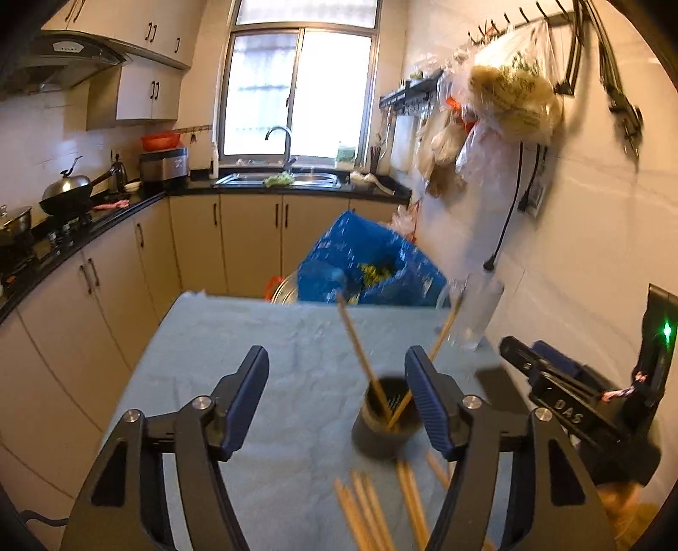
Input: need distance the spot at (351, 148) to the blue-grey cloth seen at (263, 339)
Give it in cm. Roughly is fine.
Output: 169 cm.
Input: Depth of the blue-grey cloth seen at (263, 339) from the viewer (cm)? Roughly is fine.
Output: 45 cm.
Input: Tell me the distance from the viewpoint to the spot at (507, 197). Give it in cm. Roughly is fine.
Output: 56 cm.
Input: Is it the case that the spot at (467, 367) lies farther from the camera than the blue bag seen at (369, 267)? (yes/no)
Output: No.
